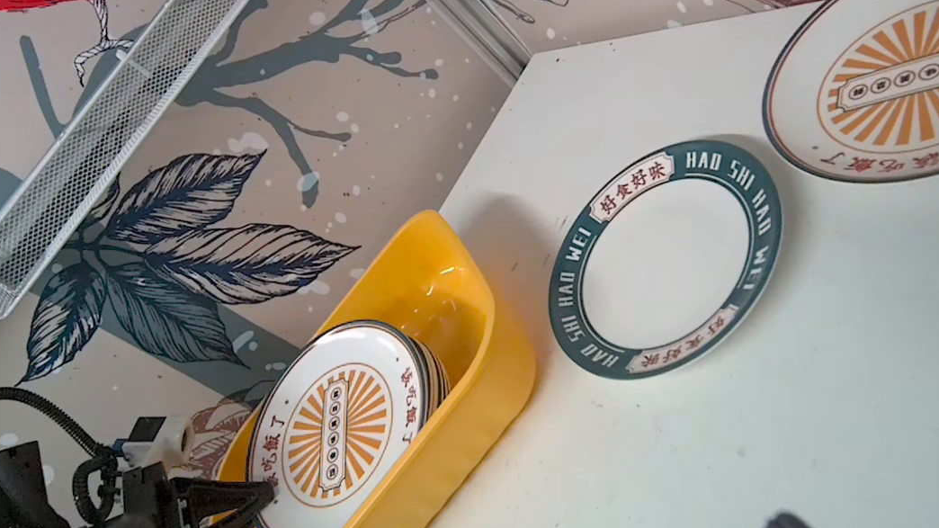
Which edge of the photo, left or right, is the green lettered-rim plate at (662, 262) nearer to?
right
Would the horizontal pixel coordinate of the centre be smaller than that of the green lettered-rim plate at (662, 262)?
yes
